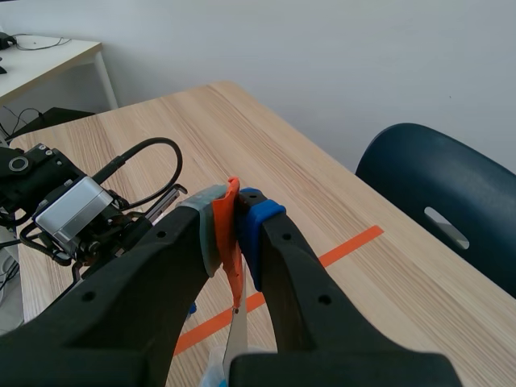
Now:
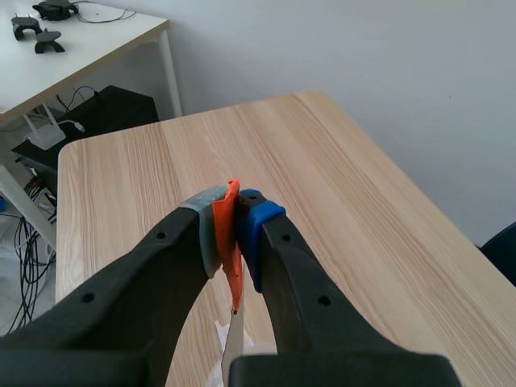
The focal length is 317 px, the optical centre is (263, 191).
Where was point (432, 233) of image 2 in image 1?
[310, 160]
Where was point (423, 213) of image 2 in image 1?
[304, 149]
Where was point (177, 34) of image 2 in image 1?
[111, 54]
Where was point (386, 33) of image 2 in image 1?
[278, 34]
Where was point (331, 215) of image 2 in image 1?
[235, 158]
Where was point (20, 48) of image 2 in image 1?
out of view
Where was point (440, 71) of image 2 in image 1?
[324, 58]
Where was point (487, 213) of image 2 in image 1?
hidden
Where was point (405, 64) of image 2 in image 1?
[297, 56]
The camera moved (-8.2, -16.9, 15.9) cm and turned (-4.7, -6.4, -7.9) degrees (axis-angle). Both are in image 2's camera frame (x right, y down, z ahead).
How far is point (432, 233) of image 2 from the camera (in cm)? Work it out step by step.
Same point in image 1: (310, 160)
Lens distortion: small
Corrected for the turn = (310, 160) rotated by (4.7, 6.4, 7.9) degrees = (353, 142)
Shift in y = 142 - 233 = -91 px
Pixels from centre = 142 - 191 = -49 px
Depth = (focal length × move down - pixels from centre × move ahead) / shift = (317 × (-16.9) - (-49) × 15.9) / (-91) = (-5357.3 - (-779.1)) / (-91) = -4578.2 / (-91) = 50.3 cm
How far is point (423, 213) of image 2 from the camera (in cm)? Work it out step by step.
Same point in image 1: (304, 149)
Lens distortion: small
Corrected for the turn = (304, 149) rotated by (4.7, 6.4, 7.9) degrees = (349, 130)
Shift in y = 130 - 213 = -83 px
Pixels from centre = 130 - 191 = -61 px
Depth = (focal length × move down - pixels from centre × move ahead) / shift = (317 × (-16.9) - (-61) × 15.9) / (-83) = (-5357.3 - (-969.9)) / (-83) = -4387.4 / (-83) = 52.9 cm
